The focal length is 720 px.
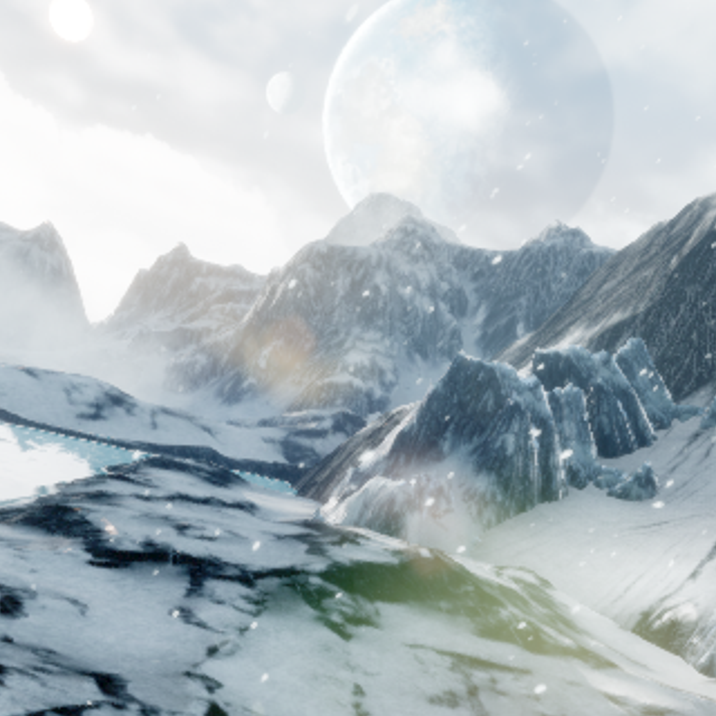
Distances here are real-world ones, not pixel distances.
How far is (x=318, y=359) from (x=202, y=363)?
41.5 feet

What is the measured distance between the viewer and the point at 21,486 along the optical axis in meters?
20.3

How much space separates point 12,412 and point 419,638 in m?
33.0

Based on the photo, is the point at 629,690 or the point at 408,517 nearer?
the point at 629,690

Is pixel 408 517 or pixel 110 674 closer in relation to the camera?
pixel 110 674

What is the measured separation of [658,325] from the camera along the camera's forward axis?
40059mm

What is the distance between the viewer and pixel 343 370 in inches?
2463

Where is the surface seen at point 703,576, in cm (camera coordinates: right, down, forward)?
(954, 610, 1934)

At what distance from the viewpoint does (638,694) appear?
11312 mm

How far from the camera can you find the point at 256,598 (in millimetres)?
11306

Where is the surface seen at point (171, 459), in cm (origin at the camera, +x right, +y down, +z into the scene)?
(-725, 407, 2744)

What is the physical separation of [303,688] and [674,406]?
104 feet

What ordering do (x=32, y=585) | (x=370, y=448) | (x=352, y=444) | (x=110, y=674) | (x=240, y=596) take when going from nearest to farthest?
1. (x=110, y=674)
2. (x=32, y=585)
3. (x=240, y=596)
4. (x=370, y=448)
5. (x=352, y=444)

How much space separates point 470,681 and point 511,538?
43.9 feet

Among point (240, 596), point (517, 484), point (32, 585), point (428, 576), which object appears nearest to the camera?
point (32, 585)

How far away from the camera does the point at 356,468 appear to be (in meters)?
27.2

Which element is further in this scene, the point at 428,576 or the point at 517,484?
the point at 517,484

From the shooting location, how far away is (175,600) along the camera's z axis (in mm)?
10662

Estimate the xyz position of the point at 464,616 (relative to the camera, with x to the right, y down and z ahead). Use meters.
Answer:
(1.95, 4.80, 12.78)

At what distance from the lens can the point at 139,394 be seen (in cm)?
7001

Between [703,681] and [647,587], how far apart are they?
17.1 feet

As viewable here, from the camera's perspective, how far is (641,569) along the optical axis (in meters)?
20.7

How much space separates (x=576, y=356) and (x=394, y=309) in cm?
4030
